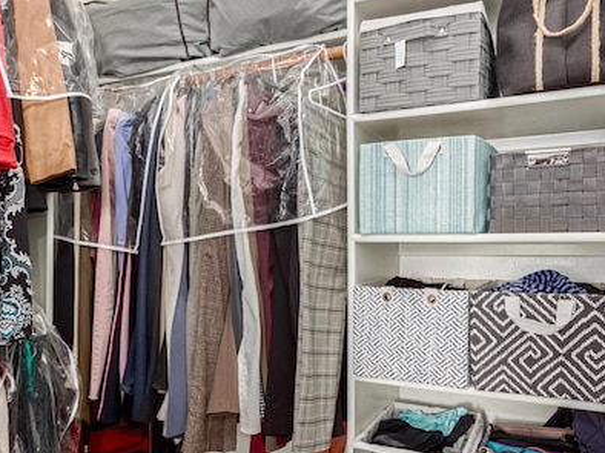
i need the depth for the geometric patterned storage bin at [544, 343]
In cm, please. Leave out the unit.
141.1
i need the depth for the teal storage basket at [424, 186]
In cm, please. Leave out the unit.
155.1
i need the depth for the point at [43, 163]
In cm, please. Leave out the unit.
149.1
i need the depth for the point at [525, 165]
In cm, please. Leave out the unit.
146.4
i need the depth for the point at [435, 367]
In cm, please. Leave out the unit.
153.0
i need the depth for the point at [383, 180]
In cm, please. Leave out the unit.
160.2
